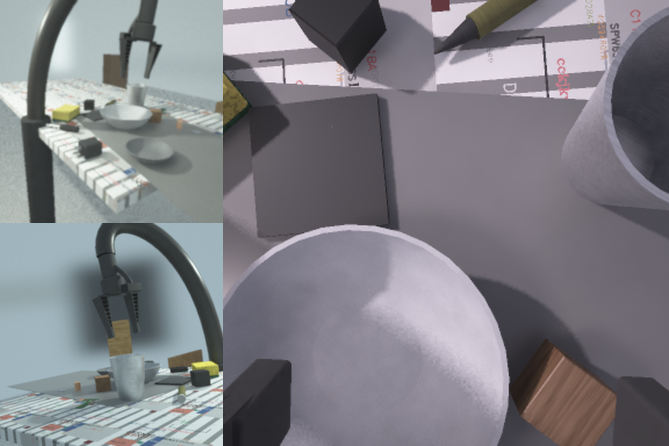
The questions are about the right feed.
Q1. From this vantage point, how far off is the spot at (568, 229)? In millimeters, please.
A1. Approx. 260mm

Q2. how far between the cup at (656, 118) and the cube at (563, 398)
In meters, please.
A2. Approx. 0.171m

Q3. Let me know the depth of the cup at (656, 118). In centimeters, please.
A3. Approx. 24.4cm

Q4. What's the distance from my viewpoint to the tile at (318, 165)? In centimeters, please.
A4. Approx. 25.6cm

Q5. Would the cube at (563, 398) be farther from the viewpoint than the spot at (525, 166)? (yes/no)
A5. No

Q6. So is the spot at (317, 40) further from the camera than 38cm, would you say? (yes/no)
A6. No

